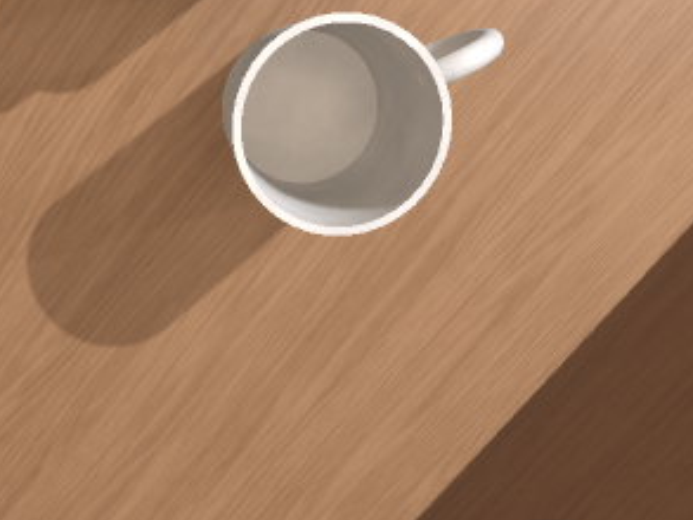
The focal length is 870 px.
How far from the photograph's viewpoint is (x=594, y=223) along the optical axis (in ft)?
1.487

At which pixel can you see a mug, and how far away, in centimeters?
[346, 117], 41.6 centimeters

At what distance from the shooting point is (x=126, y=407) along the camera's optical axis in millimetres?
434

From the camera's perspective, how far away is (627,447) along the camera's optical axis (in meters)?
0.917

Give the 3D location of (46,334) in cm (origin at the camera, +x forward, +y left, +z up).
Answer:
(41.8, 15.0, -3.7)

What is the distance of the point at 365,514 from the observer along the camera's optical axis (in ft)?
1.543

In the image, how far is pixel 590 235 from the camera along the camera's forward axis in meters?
0.454

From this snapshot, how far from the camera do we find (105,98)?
0.398m

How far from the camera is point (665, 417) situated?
90.6cm

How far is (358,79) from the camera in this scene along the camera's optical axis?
0.413 m
